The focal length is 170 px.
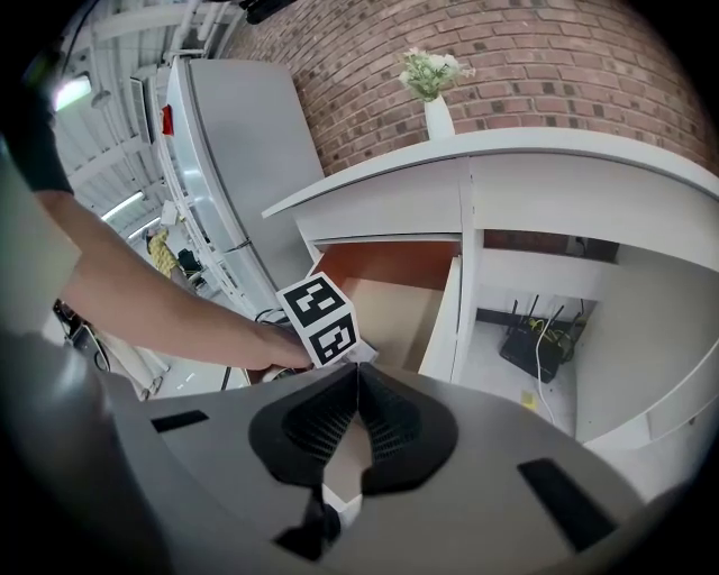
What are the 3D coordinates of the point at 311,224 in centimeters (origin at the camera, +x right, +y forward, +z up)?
(-9.3, 30.9, 11.3)

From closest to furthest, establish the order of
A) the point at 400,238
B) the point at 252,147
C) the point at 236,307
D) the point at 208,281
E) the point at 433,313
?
the point at 400,238, the point at 433,313, the point at 252,147, the point at 236,307, the point at 208,281

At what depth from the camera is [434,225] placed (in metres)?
0.180

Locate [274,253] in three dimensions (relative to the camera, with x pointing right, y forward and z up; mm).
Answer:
(-344, 636, 119)

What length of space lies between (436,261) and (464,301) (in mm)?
70

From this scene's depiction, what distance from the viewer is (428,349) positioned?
6.54 inches

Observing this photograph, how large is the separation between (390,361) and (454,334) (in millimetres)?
113

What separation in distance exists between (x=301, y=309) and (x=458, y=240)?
19.3cm

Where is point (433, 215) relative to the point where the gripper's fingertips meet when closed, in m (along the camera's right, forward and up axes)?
(0.087, 0.067, 0.128)

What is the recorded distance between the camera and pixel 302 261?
0.750 metres

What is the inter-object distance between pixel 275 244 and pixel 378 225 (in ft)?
1.811

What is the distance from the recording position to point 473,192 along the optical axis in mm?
136

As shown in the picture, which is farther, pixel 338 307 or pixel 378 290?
pixel 378 290

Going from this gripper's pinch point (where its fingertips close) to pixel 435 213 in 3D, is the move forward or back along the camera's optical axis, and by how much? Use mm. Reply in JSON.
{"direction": "forward", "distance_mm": 64}

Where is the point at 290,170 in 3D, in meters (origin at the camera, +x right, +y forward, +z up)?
(-0.304, 0.631, 0.490)

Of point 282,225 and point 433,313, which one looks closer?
point 433,313

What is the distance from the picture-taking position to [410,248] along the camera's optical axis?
239mm

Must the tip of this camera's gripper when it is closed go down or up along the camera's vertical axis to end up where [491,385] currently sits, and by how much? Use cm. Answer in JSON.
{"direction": "down", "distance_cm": 38.8}

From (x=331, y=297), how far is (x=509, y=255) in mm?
644

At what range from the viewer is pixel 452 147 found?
0.276 feet

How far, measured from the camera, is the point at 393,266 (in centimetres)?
30.5

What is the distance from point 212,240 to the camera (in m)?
0.727

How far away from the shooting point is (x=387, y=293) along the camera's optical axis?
356mm

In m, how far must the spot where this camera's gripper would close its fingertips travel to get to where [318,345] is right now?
0.073

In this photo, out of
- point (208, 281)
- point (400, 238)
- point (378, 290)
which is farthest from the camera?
point (208, 281)

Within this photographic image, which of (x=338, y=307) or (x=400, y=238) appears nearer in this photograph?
(x=338, y=307)

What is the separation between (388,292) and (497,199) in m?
0.259
